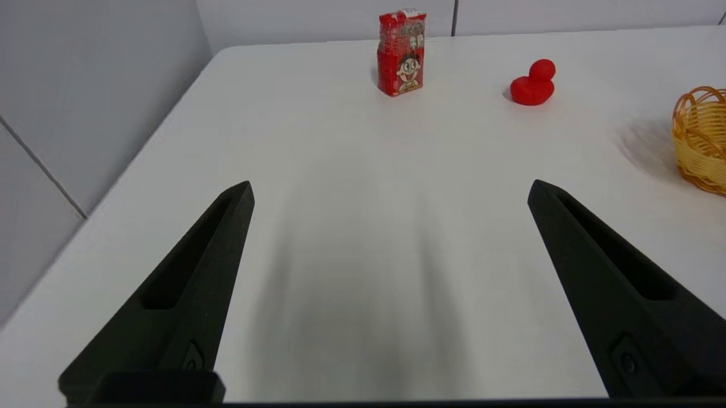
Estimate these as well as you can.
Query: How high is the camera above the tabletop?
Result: It's 21.6cm up.
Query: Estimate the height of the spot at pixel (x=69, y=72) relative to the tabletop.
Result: It's 9.2cm up.
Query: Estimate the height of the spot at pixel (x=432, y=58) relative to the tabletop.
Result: Its height is 0.0cm.
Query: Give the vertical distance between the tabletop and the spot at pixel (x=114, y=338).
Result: It's 15.5cm up.
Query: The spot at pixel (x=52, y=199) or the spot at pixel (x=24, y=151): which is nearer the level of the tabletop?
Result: The spot at pixel (x=52, y=199) is lower.
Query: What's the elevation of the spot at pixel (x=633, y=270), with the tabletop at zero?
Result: Its height is 14.5cm.
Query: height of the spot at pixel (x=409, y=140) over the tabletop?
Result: Its height is 0.0cm.
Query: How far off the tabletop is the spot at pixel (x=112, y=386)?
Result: It's 15.8cm up.
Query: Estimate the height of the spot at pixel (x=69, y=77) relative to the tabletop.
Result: Its height is 8.9cm.
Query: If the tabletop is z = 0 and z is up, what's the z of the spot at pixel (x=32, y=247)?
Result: It's 1.6cm up.
